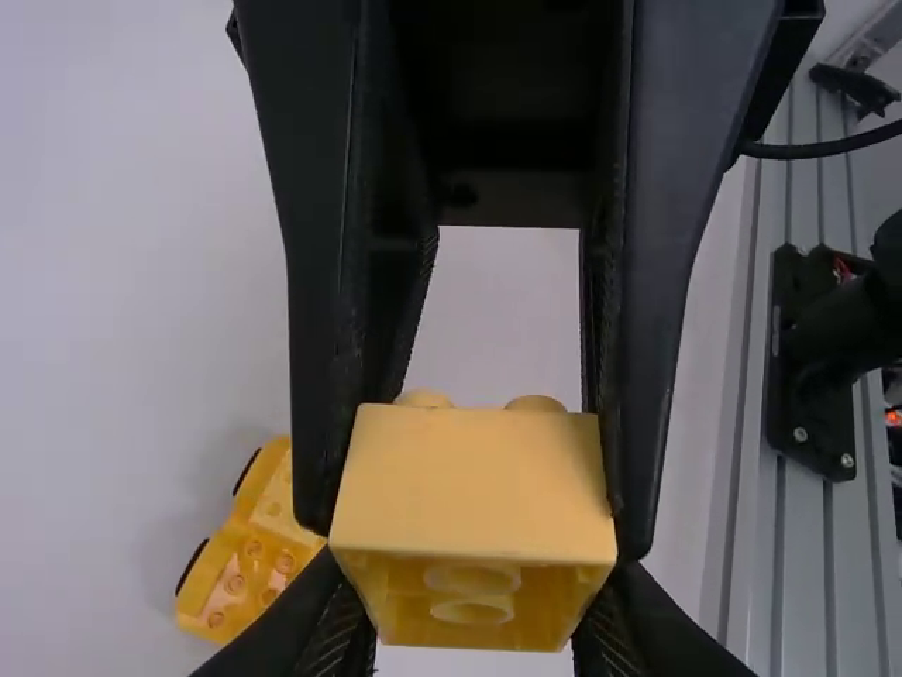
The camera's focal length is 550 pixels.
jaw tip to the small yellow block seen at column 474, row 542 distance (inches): 1.5
